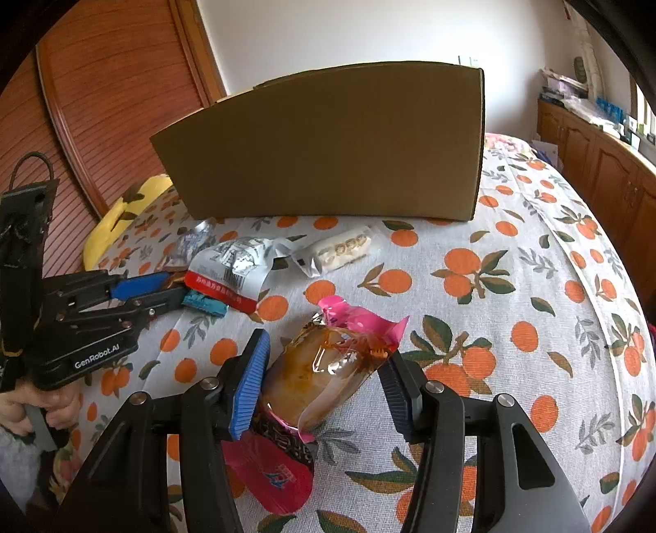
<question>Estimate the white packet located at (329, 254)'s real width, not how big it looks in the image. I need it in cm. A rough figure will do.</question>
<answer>approx. 2 cm</answer>
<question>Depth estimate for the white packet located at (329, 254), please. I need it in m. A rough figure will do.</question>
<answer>approx. 0.17 m</answer>
